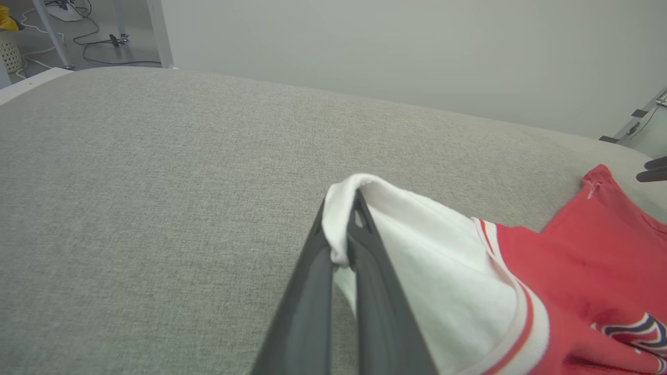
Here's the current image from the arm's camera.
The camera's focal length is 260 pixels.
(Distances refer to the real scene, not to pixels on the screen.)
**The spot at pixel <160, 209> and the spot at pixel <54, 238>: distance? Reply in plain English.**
Straight line: 6.2 centimeters.

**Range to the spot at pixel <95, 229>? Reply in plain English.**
16.0 centimeters, roughly.

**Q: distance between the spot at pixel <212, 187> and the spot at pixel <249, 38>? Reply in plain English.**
Roughly 46.7 centimeters in a straight line.

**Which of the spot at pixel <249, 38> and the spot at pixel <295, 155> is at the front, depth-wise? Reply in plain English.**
Going with the spot at pixel <295, 155>.

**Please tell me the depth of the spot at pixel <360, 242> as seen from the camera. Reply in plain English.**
Somewhere near 7.5 centimeters.

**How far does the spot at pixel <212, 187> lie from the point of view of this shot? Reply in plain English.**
19.8 centimeters or so.

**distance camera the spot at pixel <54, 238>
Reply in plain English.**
About 15.1 centimeters.

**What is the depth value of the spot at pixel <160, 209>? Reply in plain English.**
It's roughly 17.8 centimeters from the lens.

